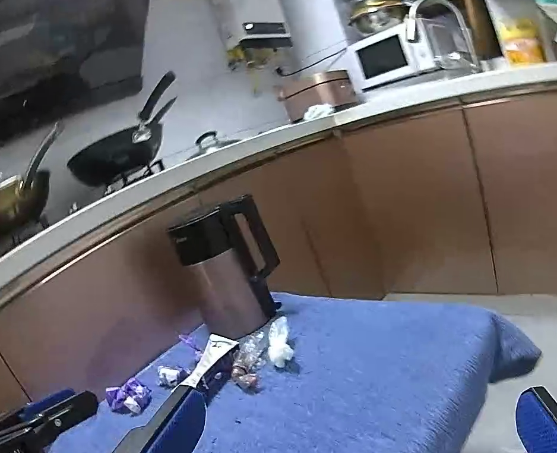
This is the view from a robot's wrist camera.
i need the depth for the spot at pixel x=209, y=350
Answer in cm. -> ~56.6 centimeters
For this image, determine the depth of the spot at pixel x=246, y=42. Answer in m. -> ~1.598 meters
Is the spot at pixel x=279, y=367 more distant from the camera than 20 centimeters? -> yes
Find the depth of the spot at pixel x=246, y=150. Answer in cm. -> ~97.8 centimeters
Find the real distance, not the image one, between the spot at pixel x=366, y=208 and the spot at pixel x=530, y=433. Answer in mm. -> ~1256 millimeters
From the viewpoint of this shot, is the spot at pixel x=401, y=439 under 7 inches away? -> no
